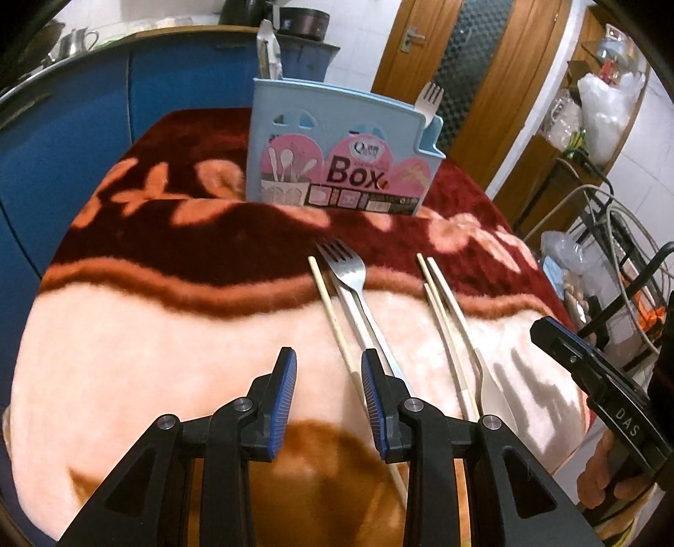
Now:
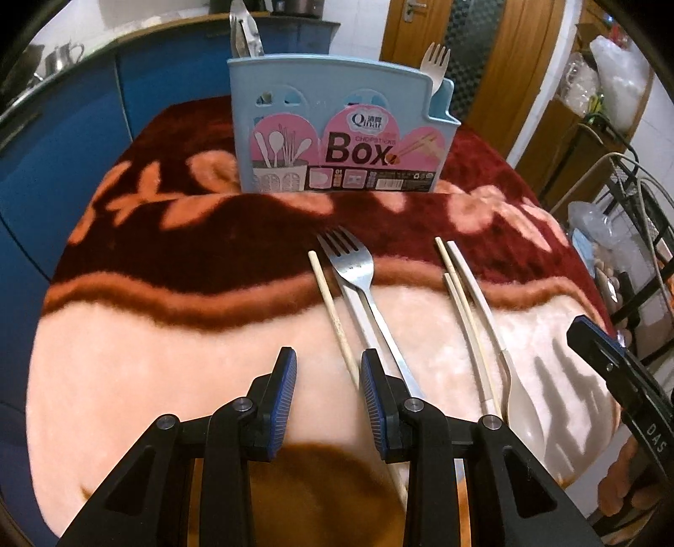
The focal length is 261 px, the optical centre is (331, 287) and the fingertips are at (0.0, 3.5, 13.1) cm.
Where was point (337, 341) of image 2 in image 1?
[334, 334]
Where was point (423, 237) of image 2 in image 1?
[407, 253]
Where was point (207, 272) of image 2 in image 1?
[216, 266]
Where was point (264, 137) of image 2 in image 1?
[276, 153]
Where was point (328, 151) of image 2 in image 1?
[329, 172]
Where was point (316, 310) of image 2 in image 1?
[315, 306]
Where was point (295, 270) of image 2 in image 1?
[297, 271]
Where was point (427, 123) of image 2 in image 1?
[417, 155]
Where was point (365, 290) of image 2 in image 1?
[358, 292]
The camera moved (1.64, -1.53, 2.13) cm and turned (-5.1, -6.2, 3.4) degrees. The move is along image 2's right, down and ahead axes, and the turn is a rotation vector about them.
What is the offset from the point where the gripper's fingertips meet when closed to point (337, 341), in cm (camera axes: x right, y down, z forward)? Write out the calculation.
Match in image 1: (334, 334)
Lens distortion: small
Without the rotation = (334, 334) rotated by (5.1, 6.2, -3.4) degrees = (364, 309)
Parallax in y = 309 − 341 = -32 px
Pixels from centre = 309 − 287 = 22 px
Depth = (focal length × move down − pixels from centre × move ahead) / parallax = (261 × (-1.53) − 22 × 2.13) / (-32) = (-399.33 − 46.86) / (-32) = -446.19 / (-32) = 13.9 cm
Right of the camera = (x − centre x) × depth / focal length = (337 − 331) × 13.9 / 261 = 0.3 cm
Down from the camera = (y − centre y) × depth / focal length = (341 − 287) × 13.9 / 261 = 2.9 cm
Offset = (right, down, depth) − fingertips = (0.3, 2.9, 13.9) − (0.0, 3.5, 13.1) = (0.3, -0.6, 0.8) cm
Would the fingertips close on that exact spot? maybe
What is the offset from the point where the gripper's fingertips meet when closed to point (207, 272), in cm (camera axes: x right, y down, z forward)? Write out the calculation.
Match in image 1: (216, 266)
Lens distortion: small
Without the rotation = (216, 266) rotated by (5.1, 6.2, -3.4) degrees = (246, 250)
Parallax in x = 246 − 207 = 39 px
Pixels from centre = 246 − 331 = -85 px
Depth = (focal length × move right − pixels from centre × move ahead) / parallax = (261 × 1.64 − (-85) × 2.13) / 39 = (428.04 − (-181.05)) / 39 = 609.09 / 39 = 15.6 cm
Right of the camera ≈ -8.0 cm
Down from the camera ≈ -1.0 cm
Offset = (right, down, depth) − fingertips = (-8.0, -1.0, 15.6) − (0.0, 3.5, 13.1) = (-8.0, -4.5, 2.5) cm
Would the fingertips close on that exact spot? no
